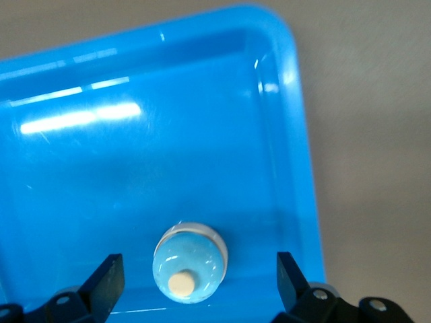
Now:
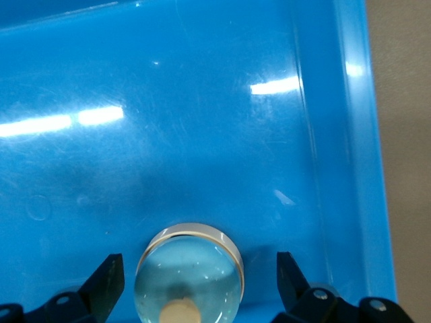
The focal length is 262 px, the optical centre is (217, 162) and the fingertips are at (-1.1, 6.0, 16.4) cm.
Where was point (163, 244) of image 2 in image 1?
[172, 237]
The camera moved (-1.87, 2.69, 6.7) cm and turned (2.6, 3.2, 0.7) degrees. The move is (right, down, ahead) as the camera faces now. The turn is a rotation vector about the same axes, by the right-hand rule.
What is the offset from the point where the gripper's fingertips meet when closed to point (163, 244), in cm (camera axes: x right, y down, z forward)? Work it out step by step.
In image 1: (172, 237)
Lens distortion: small
Corrected for the turn = (172, 237) rotated by (-2.6, -3.2, -0.7) degrees = (157, 252)
Disparity in y = 252 − 244 = 8 px, too small to triangulate
Depth ≈ 14.6 cm
Right of the camera = (x − centre x) × depth ÷ focal length = (163 − 217) × 14.6 ÷ 262 = -3.0 cm
Down from the camera = (y − centre y) × depth ÷ focal length = (244 − 162) × 14.6 ÷ 262 = 4.6 cm
From the fingertips = (right, down, depth) − fingertips = (-3.0, 4.6, 14.6) − (-1.1, 6.0, 16.4) = (-1.9, -1.4, -1.8) cm
Would the fingertips close on that exact spot? maybe
